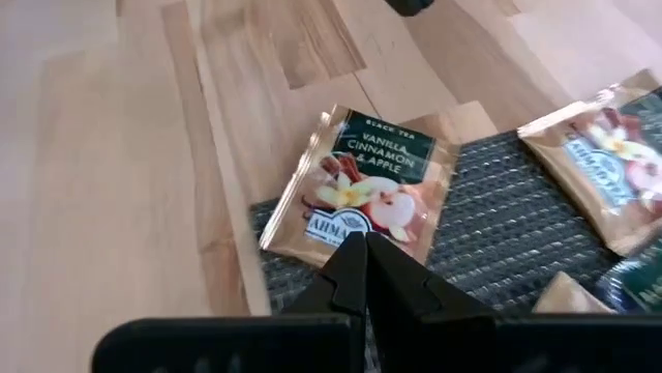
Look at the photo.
* **the surface at column 303, row 242 to the surface at column 161, row 198 straight line:** 2.7 inches
* **farther of the surface at column 303, row 242 and the surface at column 138, row 29:** the surface at column 138, row 29
* **the surface at column 161, row 198 distance from lens:** 6.0 inches
* **farthest of the surface at column 420, row 136 and the surface at column 520, row 237:** the surface at column 420, row 136
* **Euclidean the surface at column 420, row 136–the surface at column 69, row 205:** 6.4 inches
* **the surface at column 583, row 83 depth (from camera):** 6.6 inches
* **measured depth of the surface at column 69, row 205:** 6.0 inches
